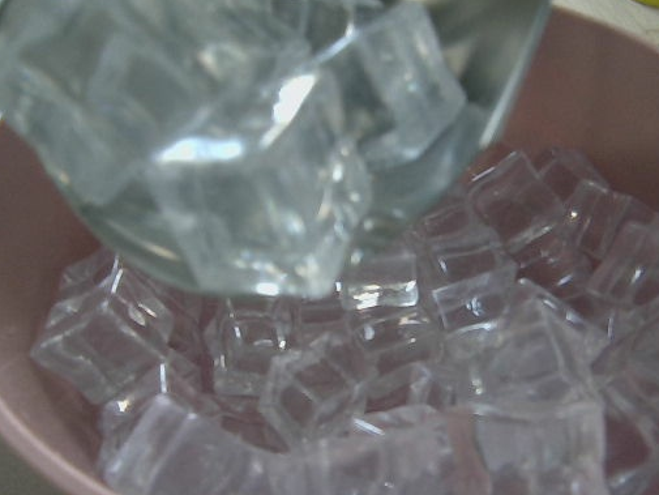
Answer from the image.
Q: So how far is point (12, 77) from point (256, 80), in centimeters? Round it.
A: 5
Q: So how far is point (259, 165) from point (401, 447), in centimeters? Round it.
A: 7
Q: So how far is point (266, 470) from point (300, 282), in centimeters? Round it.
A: 4
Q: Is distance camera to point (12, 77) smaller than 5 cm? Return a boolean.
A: False
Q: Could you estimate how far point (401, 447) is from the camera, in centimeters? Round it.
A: 12
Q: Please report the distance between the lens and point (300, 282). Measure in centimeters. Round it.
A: 14
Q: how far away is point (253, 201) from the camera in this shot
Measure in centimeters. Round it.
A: 13
